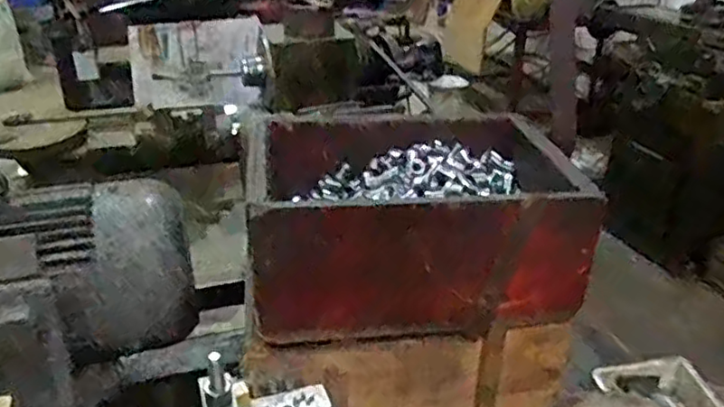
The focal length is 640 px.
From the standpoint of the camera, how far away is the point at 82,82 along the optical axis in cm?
268.5

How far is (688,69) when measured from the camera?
2.160m

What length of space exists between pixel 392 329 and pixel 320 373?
8.9cm

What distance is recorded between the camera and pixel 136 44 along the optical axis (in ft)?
8.788

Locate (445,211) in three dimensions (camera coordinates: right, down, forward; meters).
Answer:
(0.078, 0.008, 0.602)

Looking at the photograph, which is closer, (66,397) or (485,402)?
(66,397)

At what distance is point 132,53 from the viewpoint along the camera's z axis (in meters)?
2.745

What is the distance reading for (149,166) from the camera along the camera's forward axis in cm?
129.6

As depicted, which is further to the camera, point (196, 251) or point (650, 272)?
point (650, 272)

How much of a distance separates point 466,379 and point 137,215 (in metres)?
0.399

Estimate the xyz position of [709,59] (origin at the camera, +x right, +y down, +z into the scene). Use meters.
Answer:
(1.109, -0.462, 2.048)

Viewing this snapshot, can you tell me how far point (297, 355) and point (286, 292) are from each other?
79 millimetres

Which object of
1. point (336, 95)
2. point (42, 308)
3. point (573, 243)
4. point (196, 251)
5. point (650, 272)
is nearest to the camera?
point (42, 308)

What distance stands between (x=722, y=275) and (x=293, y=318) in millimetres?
2125

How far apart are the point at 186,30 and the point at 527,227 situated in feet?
7.844

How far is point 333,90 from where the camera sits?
1279 mm

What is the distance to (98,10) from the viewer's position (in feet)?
8.532

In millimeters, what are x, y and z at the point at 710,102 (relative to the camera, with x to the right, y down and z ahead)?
(1197, -347, 2199)

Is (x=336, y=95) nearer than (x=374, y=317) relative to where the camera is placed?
No

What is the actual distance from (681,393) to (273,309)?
54.3cm

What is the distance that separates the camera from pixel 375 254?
2.043ft

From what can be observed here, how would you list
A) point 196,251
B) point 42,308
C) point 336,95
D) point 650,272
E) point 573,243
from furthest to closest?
point 650,272, point 336,95, point 196,251, point 573,243, point 42,308

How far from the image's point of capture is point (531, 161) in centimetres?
81.6
